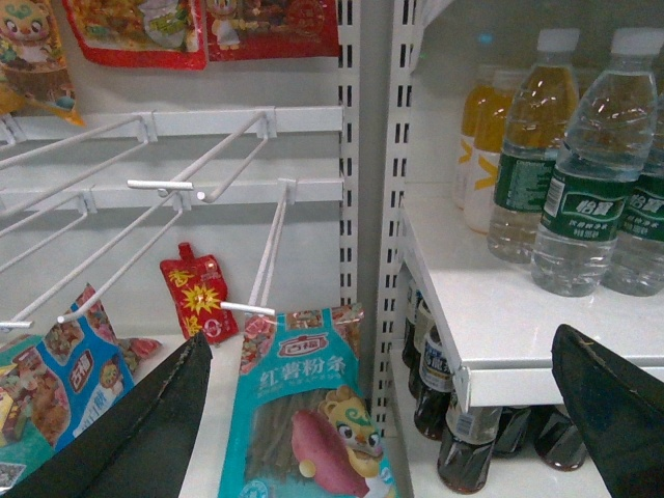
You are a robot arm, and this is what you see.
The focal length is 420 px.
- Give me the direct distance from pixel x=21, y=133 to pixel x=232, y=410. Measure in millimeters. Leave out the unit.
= 445
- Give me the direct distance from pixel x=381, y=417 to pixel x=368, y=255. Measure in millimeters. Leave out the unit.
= 298
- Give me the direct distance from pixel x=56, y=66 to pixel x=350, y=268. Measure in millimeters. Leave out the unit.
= 460
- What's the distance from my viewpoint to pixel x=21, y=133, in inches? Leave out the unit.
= 20.2
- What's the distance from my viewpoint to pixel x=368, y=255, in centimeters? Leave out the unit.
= 68.5
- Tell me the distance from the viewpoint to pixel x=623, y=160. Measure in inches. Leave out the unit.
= 12.9
